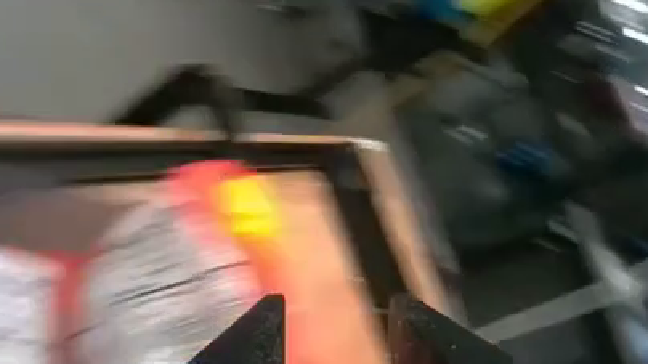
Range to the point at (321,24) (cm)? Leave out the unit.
275.5
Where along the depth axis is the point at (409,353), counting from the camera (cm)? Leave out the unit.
8.9
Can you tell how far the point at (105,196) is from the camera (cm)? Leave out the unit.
29.9
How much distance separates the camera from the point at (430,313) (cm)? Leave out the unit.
9.5
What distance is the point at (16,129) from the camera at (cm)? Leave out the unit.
26.0
